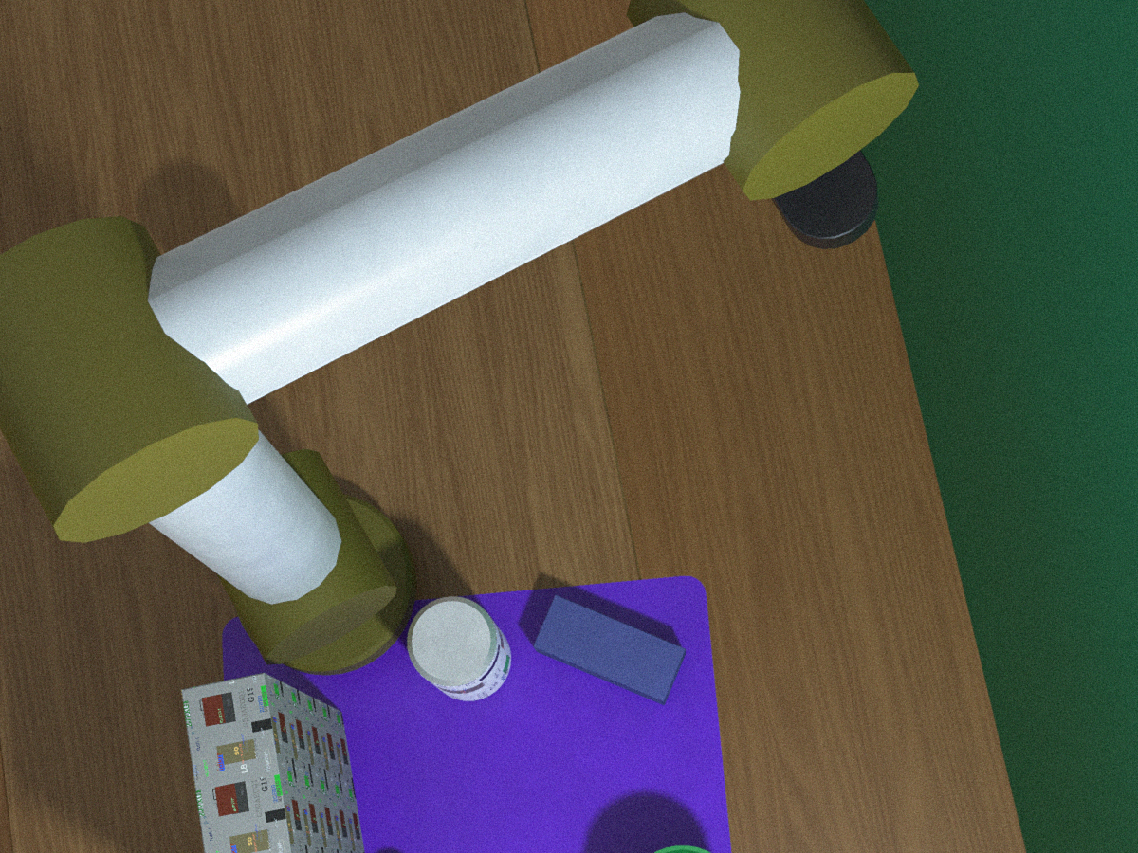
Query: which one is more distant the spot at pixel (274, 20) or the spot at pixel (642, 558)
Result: the spot at pixel (642, 558)
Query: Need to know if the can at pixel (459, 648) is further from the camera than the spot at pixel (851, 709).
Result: no
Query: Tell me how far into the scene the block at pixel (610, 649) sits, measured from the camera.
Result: 1.51 m
